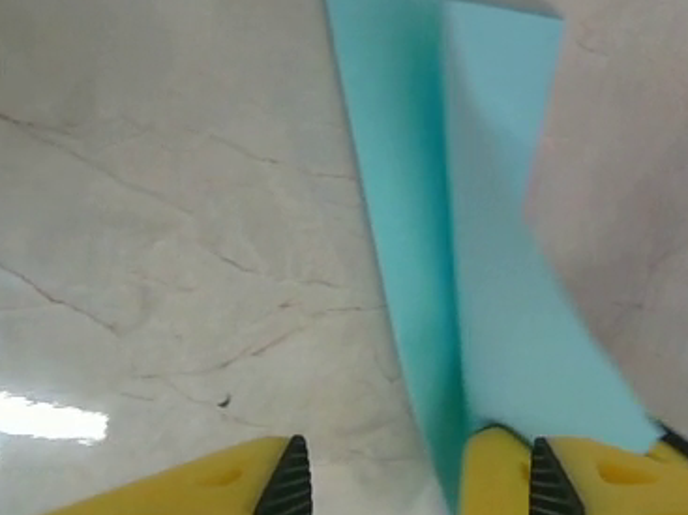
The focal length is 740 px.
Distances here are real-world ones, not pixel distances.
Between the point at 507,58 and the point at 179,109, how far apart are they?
0.088 metres

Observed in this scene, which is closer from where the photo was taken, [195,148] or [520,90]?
[195,148]

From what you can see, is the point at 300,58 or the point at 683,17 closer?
the point at 300,58

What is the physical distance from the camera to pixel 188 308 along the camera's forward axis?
0.512 feet

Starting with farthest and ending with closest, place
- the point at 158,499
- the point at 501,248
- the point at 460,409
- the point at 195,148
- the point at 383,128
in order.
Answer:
the point at 460,409 > the point at 501,248 > the point at 383,128 > the point at 195,148 > the point at 158,499

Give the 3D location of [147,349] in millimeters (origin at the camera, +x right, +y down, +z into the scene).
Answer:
(-39, 18, 154)

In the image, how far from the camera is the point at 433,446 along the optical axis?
0.225 m

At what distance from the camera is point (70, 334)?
143 millimetres

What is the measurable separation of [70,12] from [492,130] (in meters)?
0.109

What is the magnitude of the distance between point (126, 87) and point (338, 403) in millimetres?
102

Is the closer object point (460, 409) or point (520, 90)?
point (520, 90)

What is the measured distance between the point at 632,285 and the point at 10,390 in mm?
217

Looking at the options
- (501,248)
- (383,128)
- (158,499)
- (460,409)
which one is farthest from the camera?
(460,409)

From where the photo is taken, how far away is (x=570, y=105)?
206 millimetres

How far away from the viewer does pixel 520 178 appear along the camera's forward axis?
0.205m

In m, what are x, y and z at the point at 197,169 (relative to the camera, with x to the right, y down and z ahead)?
(-0.028, -0.017, 0.144)

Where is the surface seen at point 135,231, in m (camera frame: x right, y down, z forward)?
(-0.039, -0.005, 0.142)

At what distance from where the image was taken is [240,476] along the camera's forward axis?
3.22 inches

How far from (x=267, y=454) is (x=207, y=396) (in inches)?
3.37

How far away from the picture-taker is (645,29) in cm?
21.4

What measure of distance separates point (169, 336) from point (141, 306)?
0.034 ft

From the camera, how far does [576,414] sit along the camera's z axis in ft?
0.623

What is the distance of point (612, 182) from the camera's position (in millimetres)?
237
